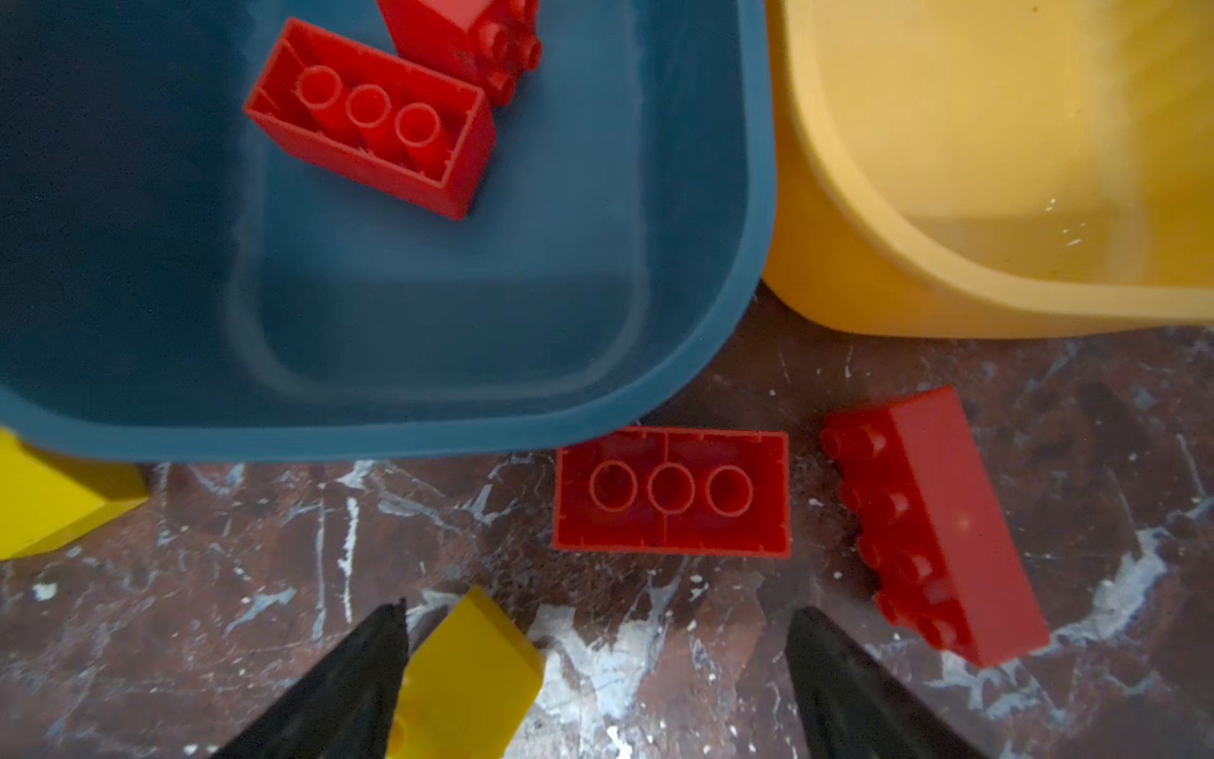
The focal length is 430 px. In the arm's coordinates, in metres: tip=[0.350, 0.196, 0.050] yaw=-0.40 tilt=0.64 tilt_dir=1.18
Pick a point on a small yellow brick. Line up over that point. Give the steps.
Small yellow brick: at (466, 672)
Spot straight below the gripper: (596, 578)
Offset right in the picture: about -0.034 m
Offset up in the picture: about -0.018 m
Picture right, in the arm's axes = (cos(yaw), sin(yaw)) = (cos(-0.40), sin(-0.40)) = (0.921, -0.389)
Picture up, in the arm's axes = (-sin(yaw), cos(yaw)) = (0.389, 0.921)
Move = offset right * picture right + offset up * picture up = -0.034 * (0.921, -0.389) + (-0.018) * (0.389, 0.921) = (-0.038, -0.003) m
Target = tip + move = (0.350, 0.196) + (-0.038, -0.003) = (0.312, 0.193) m
Distance to move = sqrt((-0.038)^2 + (-0.003)^2) = 0.038 m
Lined up to begin with (within 0.02 m)? 0.038 >= 0.02, so no
